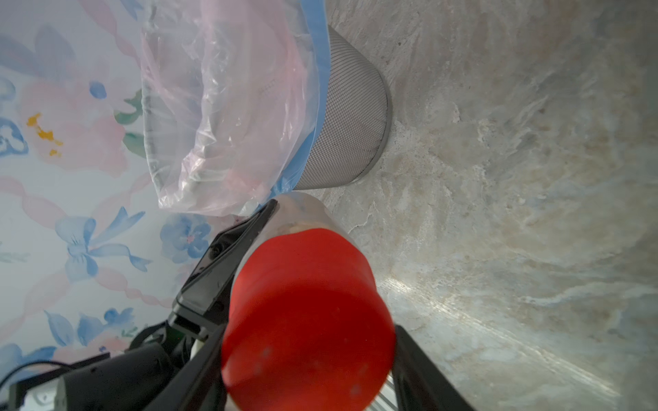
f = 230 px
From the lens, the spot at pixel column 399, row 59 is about 350 mm away.
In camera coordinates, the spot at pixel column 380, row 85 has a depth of 341 mm.
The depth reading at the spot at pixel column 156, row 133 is 322 mm.
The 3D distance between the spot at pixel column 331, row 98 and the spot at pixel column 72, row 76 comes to 546 mm.
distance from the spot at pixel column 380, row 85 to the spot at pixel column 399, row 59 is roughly 52 mm
